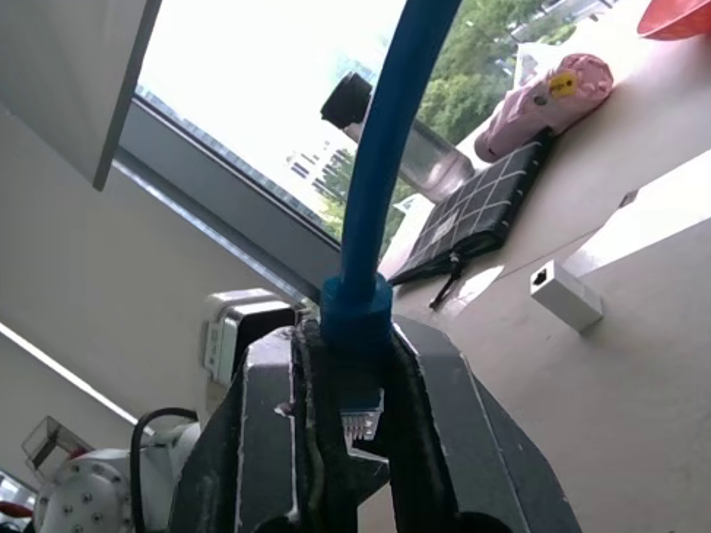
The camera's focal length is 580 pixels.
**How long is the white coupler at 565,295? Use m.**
0.039 metres.

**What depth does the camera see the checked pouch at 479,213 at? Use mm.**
517 millimetres.

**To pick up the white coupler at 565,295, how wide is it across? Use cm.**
2.2 centimetres.

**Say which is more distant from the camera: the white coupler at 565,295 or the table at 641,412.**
The white coupler.

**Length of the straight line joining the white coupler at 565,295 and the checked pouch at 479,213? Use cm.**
23.2 centimetres.

